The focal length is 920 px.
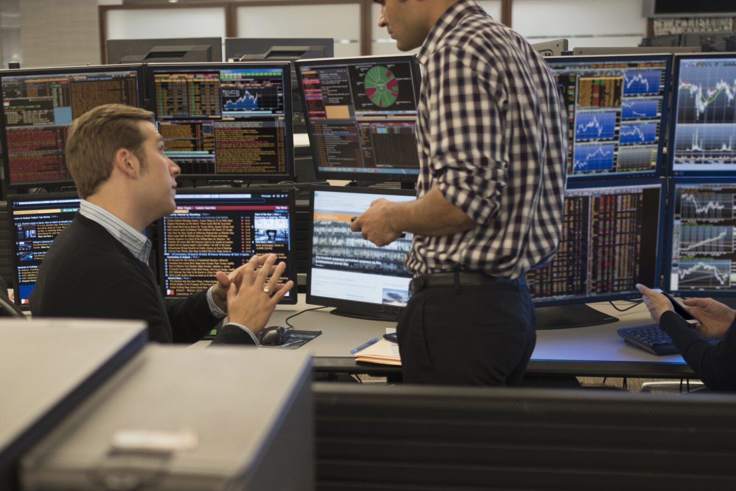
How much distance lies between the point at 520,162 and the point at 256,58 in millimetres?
2328

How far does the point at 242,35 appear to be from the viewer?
38.3ft

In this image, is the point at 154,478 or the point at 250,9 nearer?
the point at 154,478

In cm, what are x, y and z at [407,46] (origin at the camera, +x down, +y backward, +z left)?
(-43, -207, -8)

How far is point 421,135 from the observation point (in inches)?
75.8

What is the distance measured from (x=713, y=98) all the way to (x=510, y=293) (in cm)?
111

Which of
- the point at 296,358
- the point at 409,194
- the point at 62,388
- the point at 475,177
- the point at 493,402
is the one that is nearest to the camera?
the point at 62,388

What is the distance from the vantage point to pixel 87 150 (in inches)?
79.1

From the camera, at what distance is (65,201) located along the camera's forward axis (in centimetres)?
262

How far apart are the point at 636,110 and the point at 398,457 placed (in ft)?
5.85

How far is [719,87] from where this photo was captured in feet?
8.63

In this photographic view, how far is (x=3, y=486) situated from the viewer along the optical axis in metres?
0.62

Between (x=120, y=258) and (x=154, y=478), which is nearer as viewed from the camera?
(x=154, y=478)

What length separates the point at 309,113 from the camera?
2.66 meters

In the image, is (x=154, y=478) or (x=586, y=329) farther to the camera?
(x=586, y=329)

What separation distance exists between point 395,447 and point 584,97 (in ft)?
5.57

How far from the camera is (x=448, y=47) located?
184 cm

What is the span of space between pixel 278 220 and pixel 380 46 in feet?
29.1

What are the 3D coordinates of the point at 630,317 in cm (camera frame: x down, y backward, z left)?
(20, -262, -72)

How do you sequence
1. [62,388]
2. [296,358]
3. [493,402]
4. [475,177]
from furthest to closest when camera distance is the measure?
[475,177]
[493,402]
[296,358]
[62,388]

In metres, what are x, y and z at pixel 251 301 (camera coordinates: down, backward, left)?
(0.12, -2.03, 0.26)

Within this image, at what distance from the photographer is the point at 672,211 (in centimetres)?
263

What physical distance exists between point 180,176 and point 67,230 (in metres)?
0.92
